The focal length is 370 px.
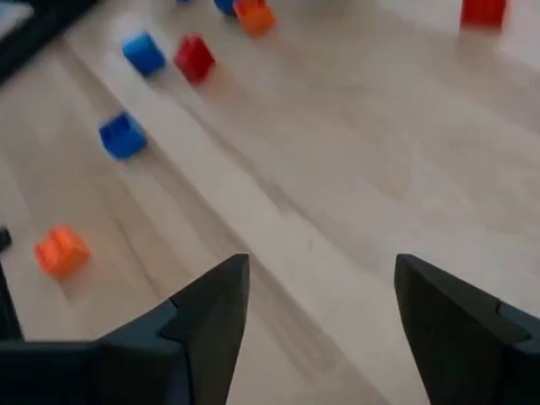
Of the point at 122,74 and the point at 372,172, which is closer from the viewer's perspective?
the point at 372,172

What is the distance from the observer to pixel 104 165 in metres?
0.364

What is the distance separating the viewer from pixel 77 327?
0.287 m

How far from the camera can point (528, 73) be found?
246mm

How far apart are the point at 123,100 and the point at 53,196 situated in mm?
122

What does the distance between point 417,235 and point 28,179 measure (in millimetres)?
393

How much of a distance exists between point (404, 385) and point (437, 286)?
14.2 cm

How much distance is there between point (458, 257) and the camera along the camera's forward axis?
0.211 meters

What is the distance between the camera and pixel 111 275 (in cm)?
29.9

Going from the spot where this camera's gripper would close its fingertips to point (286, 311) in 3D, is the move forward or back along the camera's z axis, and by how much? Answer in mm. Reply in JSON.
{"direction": "forward", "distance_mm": 126}

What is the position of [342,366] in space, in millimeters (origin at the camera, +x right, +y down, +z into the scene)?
(42, 94, 207)

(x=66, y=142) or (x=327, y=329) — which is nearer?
(x=327, y=329)

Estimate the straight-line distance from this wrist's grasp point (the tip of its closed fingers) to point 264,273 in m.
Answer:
0.147

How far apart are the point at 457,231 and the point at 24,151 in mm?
454

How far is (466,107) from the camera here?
0.827 ft

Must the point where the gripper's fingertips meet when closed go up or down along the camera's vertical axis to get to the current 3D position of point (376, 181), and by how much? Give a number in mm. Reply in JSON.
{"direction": "up", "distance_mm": 34}

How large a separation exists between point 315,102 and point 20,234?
30.7cm

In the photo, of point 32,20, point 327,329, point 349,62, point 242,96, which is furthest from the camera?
point 32,20

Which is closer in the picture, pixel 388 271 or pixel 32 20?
pixel 388 271

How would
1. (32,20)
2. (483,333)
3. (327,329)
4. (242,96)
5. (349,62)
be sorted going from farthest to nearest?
(32,20) > (242,96) > (349,62) > (327,329) > (483,333)

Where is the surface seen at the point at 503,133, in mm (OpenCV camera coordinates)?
(155, -46, 234)

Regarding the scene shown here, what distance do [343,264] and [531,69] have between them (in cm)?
19.2

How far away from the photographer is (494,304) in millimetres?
70

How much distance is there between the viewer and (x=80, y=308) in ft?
0.968

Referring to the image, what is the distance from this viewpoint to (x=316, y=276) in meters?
0.237

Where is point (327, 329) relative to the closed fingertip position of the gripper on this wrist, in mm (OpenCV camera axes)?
(19, 58, 111)

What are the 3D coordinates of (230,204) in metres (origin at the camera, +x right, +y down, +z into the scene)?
(-0.031, 0.001, 0.289)
